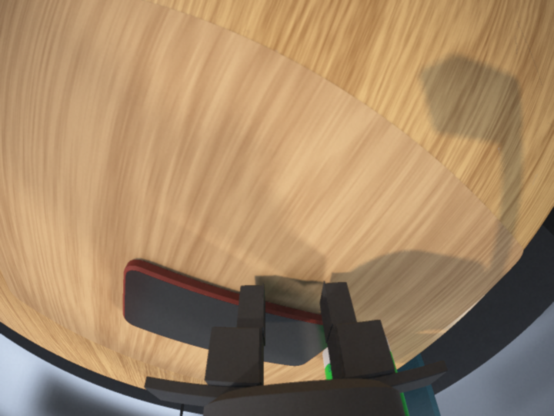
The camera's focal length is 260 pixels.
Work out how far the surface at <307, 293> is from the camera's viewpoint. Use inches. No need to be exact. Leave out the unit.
6
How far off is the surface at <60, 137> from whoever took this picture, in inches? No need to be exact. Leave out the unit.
4
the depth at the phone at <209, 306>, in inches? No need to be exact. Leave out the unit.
6
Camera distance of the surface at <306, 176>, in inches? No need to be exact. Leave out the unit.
4
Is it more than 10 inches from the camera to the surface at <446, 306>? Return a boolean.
False
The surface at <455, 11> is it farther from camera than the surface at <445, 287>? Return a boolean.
False
